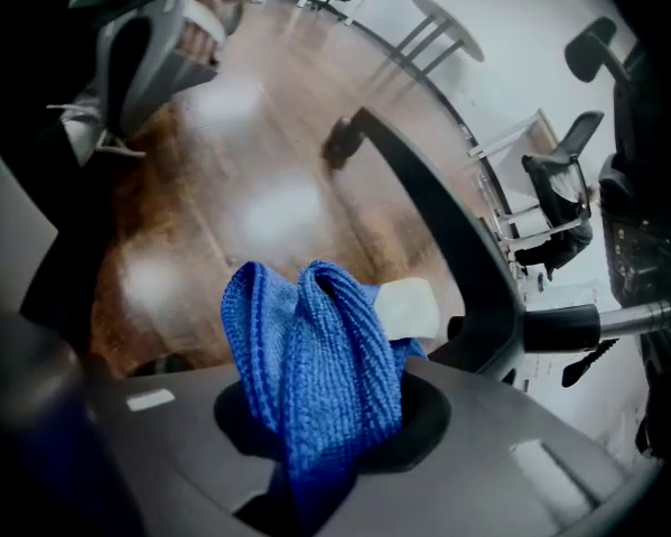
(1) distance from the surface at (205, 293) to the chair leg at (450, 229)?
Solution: 26.7 centimetres
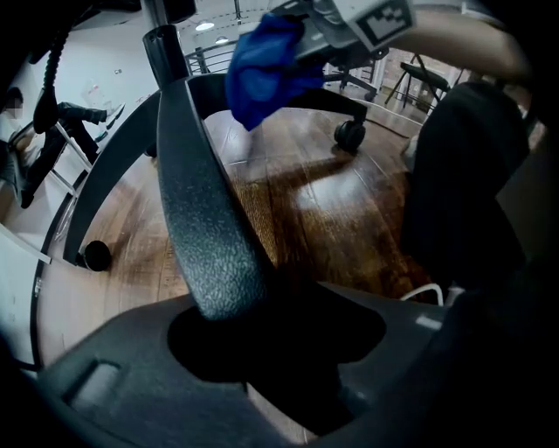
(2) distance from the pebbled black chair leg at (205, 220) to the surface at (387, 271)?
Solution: 20.4 centimetres
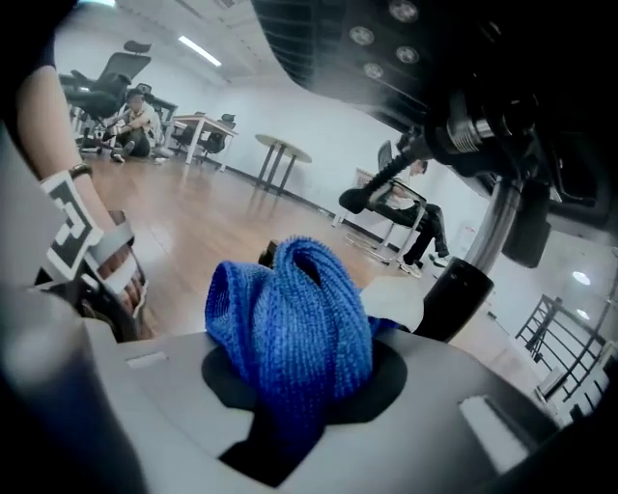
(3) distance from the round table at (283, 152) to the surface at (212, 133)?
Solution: 154.4 centimetres
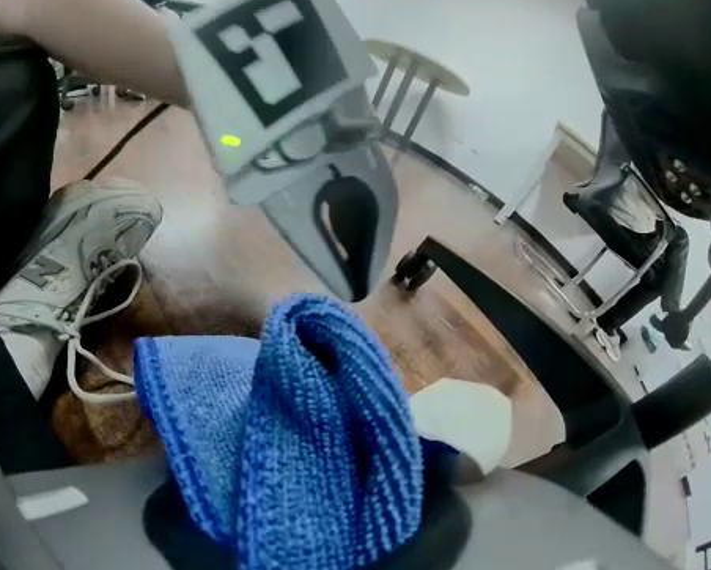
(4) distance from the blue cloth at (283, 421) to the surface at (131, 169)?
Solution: 60.3 centimetres
